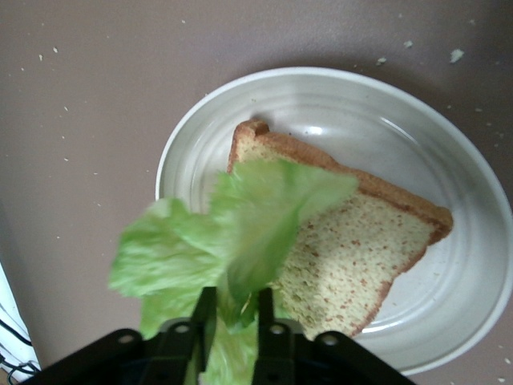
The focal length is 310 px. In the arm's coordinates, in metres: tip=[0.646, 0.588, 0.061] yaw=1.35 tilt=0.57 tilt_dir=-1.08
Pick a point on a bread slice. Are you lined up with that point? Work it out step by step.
Bread slice: at (352, 257)
Going straight down, the gripper lands at: (237, 306)
Gap right in the picture ≈ 0.049 m
Gap up in the picture ≈ 0.019 m
Picture right, in the arm's axes = (cos(yaw), sin(yaw)) = (cos(1.35), sin(1.35)) = (0.219, 0.976)
Picture up, in the arm's axes = (-sin(yaw), cos(yaw)) = (-0.976, 0.219)
Move = gap right * picture right + gap up * picture up = 0.049 * (0.219, 0.976) + 0.019 * (-0.976, 0.219) = (-0.008, 0.052) m
New position = tip + move = (0.646, 0.588) + (-0.008, 0.052) = (0.638, 0.640) m
Length of the move = sqrt((-0.008)^2 + 0.052^2) = 0.053 m
Lined up (within 0.02 m)? 0.053 >= 0.02, so no
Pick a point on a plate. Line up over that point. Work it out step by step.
Plate: at (321, 105)
Going straight down, the gripper lands at: (237, 306)
Gap right in the picture ≈ 0.023 m
Gap up in the picture ≈ 0.097 m
Picture right, in the arm's axes = (cos(yaw), sin(yaw)) = (cos(1.35), sin(1.35)) = (0.219, 0.976)
Picture up, in the arm's axes = (-sin(yaw), cos(yaw)) = (-0.976, 0.219)
Move = gap right * picture right + gap up * picture up = 0.023 * (0.219, 0.976) + 0.097 * (-0.976, 0.219) = (-0.090, 0.044) m
New position = tip + move = (0.646, 0.588) + (-0.090, 0.044) = (0.556, 0.632) m
Length of the move = sqrt((-0.090)^2 + 0.044^2) = 0.100 m
Lined up before moving (within 0.02 m)? 0.100 >= 0.02, so no
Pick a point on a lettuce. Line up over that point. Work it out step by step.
Lettuce: at (232, 233)
Going straight down, the gripper lands at: (237, 306)
Gap right in the picture ≈ -0.006 m
Gap up in the picture ≈ 0.040 m
Picture right, in the arm's axes = (cos(yaw), sin(yaw)) = (cos(1.35), sin(1.35)) = (0.219, 0.976)
Picture up, in the arm's axes = (-sin(yaw), cos(yaw)) = (-0.976, 0.219)
Move = gap right * picture right + gap up * picture up = -0.006 * (0.219, 0.976) + 0.040 * (-0.976, 0.219) = (-0.040, 0.003) m
New position = tip + move = (0.646, 0.588) + (-0.040, 0.003) = (0.606, 0.591) m
Length of the move = sqrt((-0.040)^2 + 0.003^2) = 0.040 m
Lined up before moving (within 0.02 m)? 0.040 >= 0.02, so no
